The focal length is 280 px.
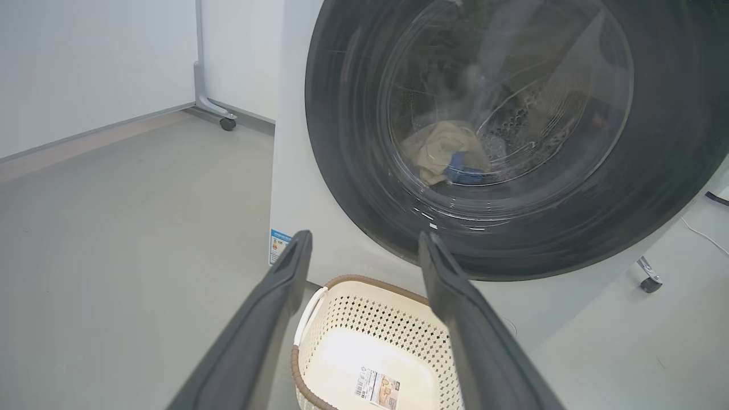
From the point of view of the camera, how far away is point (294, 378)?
1.091ft

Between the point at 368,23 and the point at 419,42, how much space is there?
71 millimetres

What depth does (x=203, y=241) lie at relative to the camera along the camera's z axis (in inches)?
26.20

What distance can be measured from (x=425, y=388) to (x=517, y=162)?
42.2 cm

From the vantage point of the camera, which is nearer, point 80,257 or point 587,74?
point 587,74

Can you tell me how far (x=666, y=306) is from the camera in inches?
33.97

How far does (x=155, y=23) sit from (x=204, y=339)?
1001mm

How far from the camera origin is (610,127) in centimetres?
32.0

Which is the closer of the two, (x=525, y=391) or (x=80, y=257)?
(x=525, y=391)

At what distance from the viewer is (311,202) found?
0.488 meters

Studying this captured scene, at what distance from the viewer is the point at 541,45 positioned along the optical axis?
1.051 feet

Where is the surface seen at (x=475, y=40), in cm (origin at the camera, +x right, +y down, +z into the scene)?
(13.9, -20.0, 34.4)

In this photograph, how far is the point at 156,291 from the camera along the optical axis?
53.9 centimetres

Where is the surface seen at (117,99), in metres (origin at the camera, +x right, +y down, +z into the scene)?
(-0.787, -0.320, 0.845)

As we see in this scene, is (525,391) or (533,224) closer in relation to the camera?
(525,391)

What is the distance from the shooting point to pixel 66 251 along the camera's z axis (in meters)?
0.560

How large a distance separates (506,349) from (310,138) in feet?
1.221

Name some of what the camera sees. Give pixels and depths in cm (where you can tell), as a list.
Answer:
- basket (387, 318): 52.9 cm
- door (353, 188): 41.7 cm
- cable (704, 236)
- pale yellow clothes (438, 154): 45.5 cm
- caster (228, 122): 117.0 cm
